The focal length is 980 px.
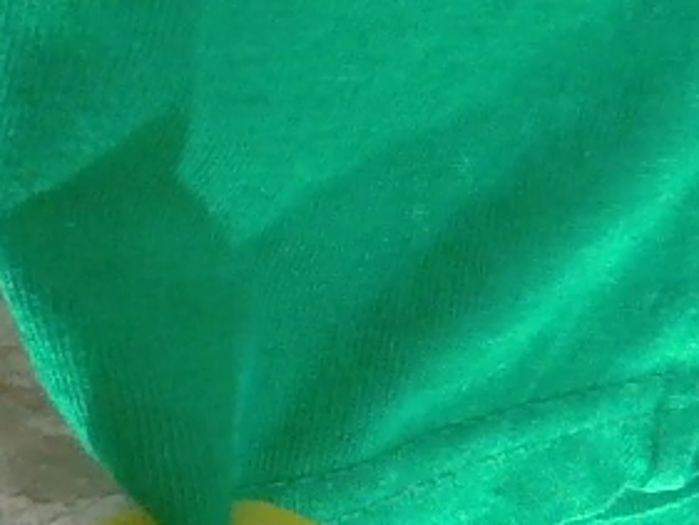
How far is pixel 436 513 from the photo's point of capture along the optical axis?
123 mm

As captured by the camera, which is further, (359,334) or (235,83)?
(359,334)

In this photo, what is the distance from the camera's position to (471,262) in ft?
0.347

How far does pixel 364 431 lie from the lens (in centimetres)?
10.8

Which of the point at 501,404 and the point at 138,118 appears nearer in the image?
the point at 138,118

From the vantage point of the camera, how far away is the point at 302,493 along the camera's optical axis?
10.9cm

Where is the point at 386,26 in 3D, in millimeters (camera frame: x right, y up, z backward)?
(3, 21, -87)

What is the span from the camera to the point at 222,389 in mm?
91

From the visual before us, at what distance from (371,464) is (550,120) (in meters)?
0.042

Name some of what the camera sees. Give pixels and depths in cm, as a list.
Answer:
- green t-shirt (506, 43): 9.6 cm

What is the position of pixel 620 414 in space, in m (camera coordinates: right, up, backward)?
(0.035, -0.020, -0.137)

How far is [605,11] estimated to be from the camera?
100 mm

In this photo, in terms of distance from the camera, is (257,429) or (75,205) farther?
(257,429)

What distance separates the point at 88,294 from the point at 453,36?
41 millimetres

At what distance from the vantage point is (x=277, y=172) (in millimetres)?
90

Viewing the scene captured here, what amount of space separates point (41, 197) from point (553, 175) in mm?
55

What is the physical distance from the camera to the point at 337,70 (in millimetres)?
87
